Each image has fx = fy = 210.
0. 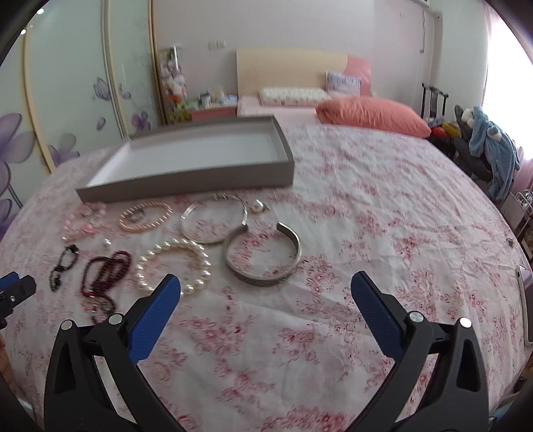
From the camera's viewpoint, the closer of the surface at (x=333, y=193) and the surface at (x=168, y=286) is the surface at (x=168, y=286).
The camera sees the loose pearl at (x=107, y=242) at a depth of 0.170 metres.
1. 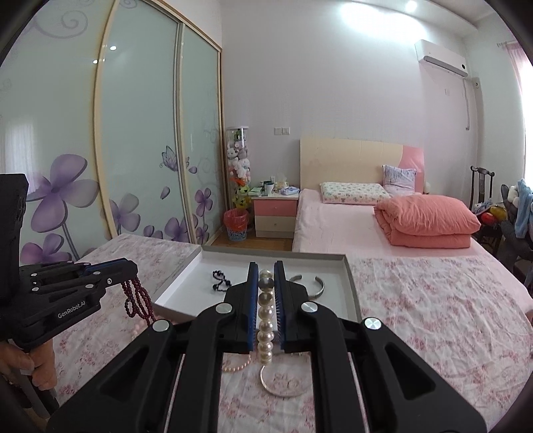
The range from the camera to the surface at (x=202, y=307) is 0.311 metres.
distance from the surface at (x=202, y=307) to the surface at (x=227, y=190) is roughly 2.162 metres
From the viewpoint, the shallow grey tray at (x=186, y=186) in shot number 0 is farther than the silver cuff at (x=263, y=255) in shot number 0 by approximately 0.064 metres.
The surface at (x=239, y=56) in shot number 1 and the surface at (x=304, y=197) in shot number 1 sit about 1.827 metres from each other.
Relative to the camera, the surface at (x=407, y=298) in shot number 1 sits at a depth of 0.286 metres.
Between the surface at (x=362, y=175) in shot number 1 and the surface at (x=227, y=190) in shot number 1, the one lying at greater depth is the surface at (x=227, y=190) in shot number 1.
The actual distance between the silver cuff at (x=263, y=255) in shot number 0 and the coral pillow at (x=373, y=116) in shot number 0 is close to 1.155 metres.
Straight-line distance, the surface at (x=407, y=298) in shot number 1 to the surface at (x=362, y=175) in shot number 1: 1.959 metres.
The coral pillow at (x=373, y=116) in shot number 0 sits 0.947 metres from the camera.
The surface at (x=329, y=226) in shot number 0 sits 0.185 metres from the camera.
